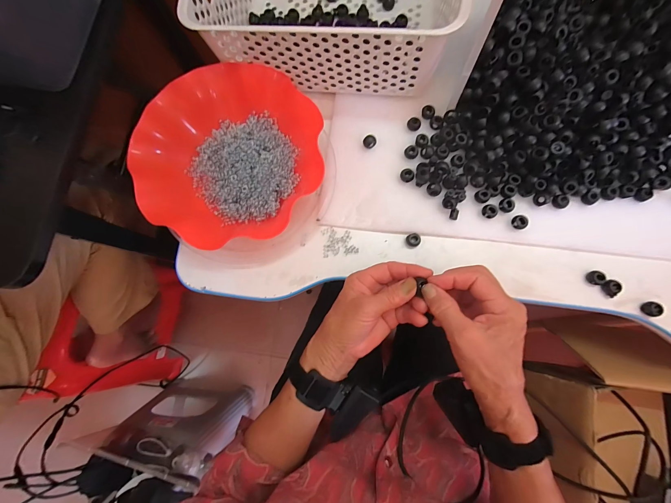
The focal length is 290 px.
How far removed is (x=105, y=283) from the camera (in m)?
0.613

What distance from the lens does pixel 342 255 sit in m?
0.374

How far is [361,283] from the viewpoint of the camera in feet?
1.058

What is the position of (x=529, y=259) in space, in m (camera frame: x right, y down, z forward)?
(0.244, 0.010, 0.364)

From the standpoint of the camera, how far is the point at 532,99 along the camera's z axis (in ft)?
1.060

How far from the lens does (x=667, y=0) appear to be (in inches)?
11.63

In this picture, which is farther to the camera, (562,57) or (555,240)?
(555,240)

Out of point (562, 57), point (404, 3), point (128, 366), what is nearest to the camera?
point (562, 57)

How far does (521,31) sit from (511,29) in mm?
15

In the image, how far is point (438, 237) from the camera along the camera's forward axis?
0.368 m

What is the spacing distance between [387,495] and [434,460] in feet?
0.393

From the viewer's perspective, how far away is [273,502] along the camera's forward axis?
9.23 inches

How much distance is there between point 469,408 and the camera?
289 mm

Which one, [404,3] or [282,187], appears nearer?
[282,187]

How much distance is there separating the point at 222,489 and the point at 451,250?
1.195ft

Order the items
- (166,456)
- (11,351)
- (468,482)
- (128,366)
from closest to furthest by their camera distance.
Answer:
(468,482), (11,351), (166,456), (128,366)

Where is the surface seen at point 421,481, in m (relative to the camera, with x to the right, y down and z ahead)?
(0.103, 0.276, 0.347)

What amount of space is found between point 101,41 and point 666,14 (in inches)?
24.26

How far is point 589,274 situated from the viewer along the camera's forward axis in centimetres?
35.1

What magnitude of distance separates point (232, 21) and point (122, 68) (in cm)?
19.8

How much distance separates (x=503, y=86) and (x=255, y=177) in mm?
306

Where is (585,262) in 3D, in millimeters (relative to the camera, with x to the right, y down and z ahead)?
(309, 13, 358)
